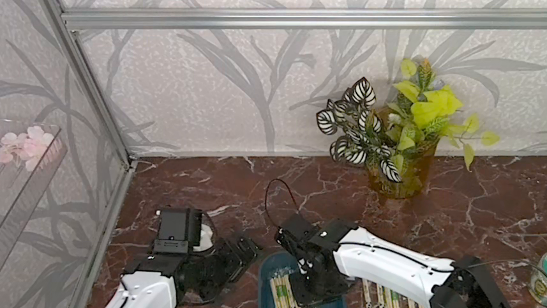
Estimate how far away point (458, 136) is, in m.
0.987
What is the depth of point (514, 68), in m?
1.080
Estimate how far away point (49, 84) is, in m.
0.955
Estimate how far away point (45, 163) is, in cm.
73.5
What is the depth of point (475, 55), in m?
1.053
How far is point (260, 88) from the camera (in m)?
1.119
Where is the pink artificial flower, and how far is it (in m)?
(27, 149), 0.777 m
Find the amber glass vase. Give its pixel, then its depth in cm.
(412, 167), 118.4 cm
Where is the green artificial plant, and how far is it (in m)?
(419, 113), 0.979 m
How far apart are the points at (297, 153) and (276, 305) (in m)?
0.456
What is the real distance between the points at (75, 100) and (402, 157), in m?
0.736
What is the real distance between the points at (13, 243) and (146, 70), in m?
0.532
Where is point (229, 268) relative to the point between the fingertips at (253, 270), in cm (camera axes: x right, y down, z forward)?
-2.5, -1.9, -9.6
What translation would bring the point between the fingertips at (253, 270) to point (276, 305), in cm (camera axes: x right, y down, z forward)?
3.4, 8.1, 6.8
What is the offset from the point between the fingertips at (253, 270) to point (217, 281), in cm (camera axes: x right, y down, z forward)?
-4.1, 0.0, -11.1
